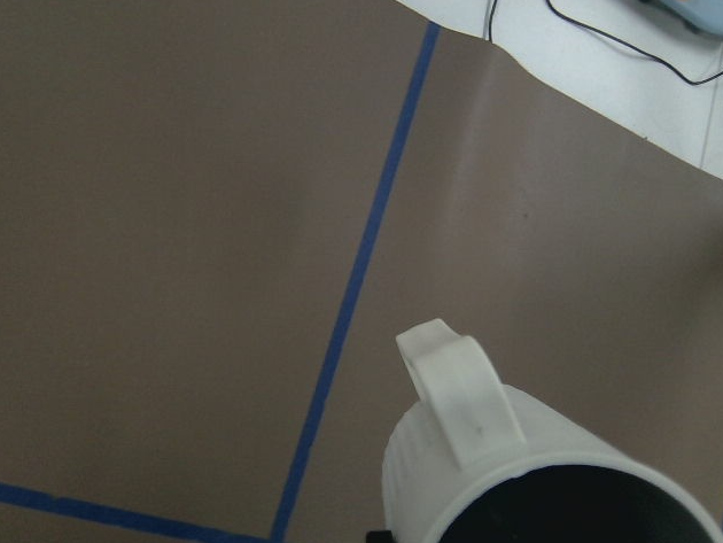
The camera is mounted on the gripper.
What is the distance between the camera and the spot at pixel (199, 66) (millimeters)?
352 millimeters.
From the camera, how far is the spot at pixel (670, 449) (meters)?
0.463 meters.
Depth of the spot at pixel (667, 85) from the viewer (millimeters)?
638 millimeters.
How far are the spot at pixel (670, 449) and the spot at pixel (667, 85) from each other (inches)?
16.8 inches.
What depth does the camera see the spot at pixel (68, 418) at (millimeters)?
311 millimeters.
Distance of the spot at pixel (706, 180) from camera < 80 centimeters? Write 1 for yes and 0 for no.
1
